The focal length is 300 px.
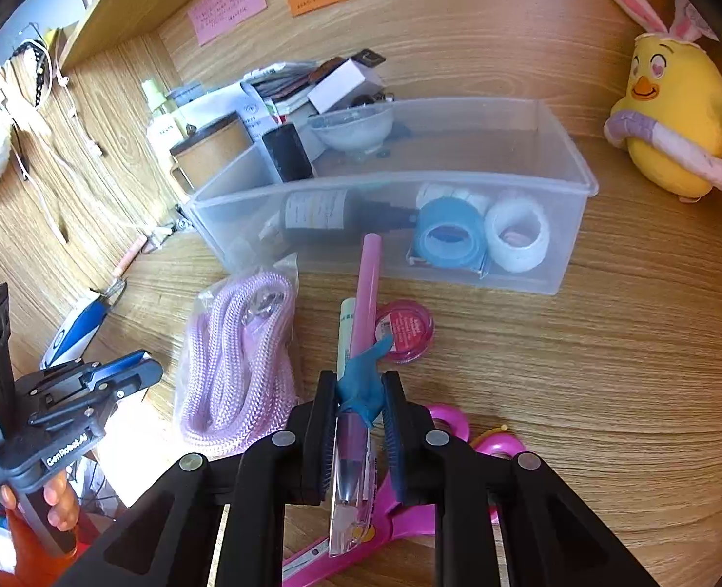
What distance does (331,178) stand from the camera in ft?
0.474

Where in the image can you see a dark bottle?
(322, 213)

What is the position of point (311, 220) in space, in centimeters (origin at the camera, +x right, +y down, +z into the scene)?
(-2.9, -4.2, 16.9)

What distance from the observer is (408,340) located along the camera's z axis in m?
0.145

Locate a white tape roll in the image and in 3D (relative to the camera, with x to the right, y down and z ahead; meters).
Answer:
(517, 230), at (0.074, -0.031, 0.127)

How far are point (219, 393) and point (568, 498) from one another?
0.159 metres

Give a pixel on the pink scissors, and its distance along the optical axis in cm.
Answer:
[410, 510], 9.4 cm

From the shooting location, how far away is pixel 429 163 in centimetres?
27.9

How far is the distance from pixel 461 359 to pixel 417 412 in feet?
0.201

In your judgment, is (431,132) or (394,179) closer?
(394,179)

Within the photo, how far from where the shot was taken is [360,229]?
0.541 feet

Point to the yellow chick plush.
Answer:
[678, 115]

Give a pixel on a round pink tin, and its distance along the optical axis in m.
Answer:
(405,330), 0.150 m

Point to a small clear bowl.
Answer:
(352,123)

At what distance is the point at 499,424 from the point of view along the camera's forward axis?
11.4 cm

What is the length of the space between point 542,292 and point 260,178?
0.250 metres

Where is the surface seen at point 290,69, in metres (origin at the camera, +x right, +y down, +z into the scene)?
(-0.079, -0.258, 0.270)

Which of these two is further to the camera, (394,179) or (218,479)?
(394,179)

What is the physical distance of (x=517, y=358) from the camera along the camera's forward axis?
0.133 m

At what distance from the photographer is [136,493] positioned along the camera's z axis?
125mm

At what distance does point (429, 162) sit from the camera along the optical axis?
0.279 metres

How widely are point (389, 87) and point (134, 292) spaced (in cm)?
41.9
